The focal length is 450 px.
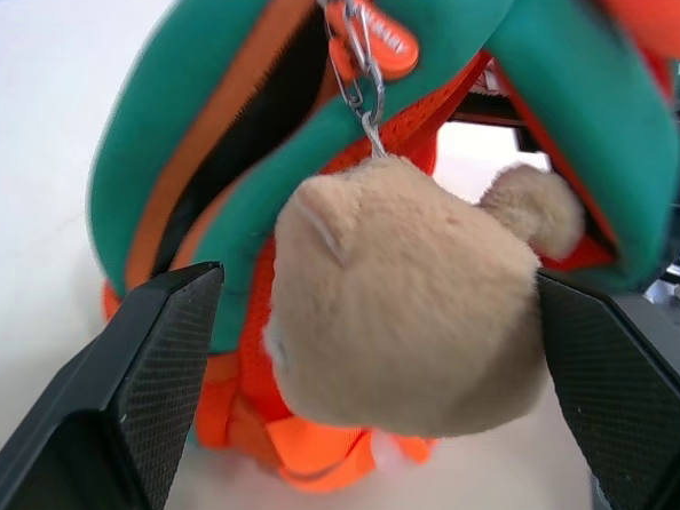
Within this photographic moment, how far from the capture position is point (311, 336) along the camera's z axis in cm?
9.5

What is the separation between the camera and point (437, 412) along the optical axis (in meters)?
0.09

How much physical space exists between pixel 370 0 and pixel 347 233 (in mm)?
55

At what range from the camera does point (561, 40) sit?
10.4cm

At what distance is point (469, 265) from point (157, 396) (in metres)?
0.06

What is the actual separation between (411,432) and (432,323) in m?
0.03

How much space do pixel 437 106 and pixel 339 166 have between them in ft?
0.10

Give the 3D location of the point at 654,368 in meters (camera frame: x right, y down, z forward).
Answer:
(0.044, 0.016, 0.062)

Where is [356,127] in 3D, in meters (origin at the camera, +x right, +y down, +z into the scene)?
(0.004, -0.031, 0.109)

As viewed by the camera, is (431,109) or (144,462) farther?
(431,109)

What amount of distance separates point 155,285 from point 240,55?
0.220 feet

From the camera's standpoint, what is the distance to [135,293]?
0.08 metres

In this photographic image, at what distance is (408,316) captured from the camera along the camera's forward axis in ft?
0.29

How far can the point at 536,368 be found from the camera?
93 mm

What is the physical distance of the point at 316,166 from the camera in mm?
116

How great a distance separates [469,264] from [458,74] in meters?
0.05

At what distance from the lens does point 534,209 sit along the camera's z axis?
0.378 ft

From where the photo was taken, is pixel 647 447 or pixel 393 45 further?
pixel 393 45

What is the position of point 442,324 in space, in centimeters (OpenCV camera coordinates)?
(2.0, 1.3, 8.8)

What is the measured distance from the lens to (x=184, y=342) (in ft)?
0.26

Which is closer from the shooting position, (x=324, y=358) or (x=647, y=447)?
(x=647, y=447)
